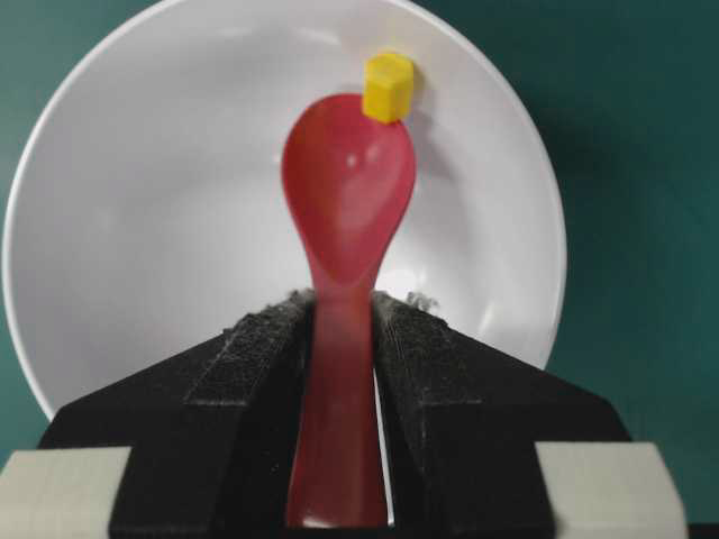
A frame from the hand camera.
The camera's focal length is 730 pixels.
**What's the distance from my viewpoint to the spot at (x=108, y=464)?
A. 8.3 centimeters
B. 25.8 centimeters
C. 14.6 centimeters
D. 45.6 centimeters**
A. 8.3 centimeters

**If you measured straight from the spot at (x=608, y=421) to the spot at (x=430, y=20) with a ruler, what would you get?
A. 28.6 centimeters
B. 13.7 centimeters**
B. 13.7 centimeters

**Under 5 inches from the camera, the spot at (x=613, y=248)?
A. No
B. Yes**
A. No

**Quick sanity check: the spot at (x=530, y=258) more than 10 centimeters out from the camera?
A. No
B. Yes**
B. Yes

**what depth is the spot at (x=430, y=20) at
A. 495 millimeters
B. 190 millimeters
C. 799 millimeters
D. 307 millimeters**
B. 190 millimeters

